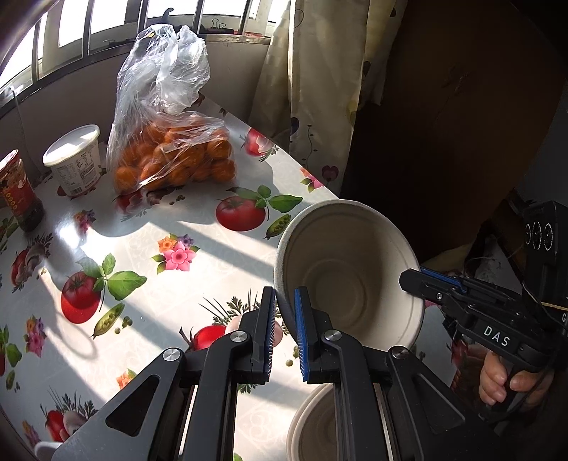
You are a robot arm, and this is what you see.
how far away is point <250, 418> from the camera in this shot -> Close to 5.9 inches.
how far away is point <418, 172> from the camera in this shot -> Close to 28.9 inches.
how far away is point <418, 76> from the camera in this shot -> Close to 21.1 inches.
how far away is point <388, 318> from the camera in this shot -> Close to 6.3 inches.
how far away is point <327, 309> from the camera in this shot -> Close to 6.9 inches.
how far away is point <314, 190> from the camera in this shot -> Close to 13.2 inches.
